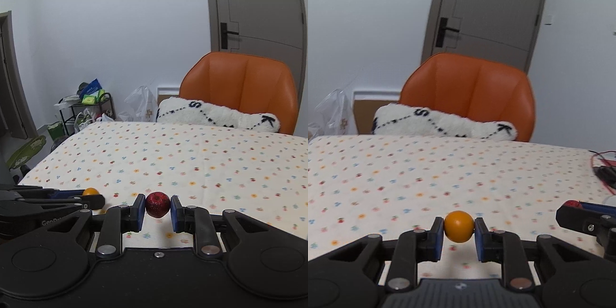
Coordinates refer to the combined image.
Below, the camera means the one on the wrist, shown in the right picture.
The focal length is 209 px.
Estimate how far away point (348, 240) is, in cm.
18.8
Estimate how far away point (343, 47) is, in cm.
111.9
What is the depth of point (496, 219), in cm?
25.6
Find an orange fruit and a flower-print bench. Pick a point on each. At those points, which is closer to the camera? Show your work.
Orange fruit: at (459, 226), depth ≈ 14.8 cm
Flower-print bench: at (406, 182), depth ≈ 28.5 cm
Compare the depths: 14.8 < 28.5
Closer to the camera: orange fruit
